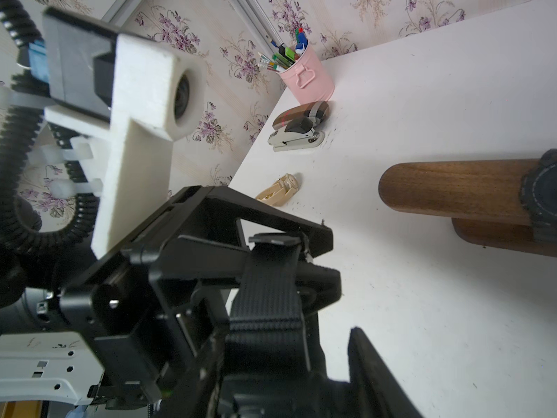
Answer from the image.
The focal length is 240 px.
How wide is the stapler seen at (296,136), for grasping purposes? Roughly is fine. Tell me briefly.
Around 7cm across.
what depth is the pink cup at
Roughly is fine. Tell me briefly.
Maybe 52cm.
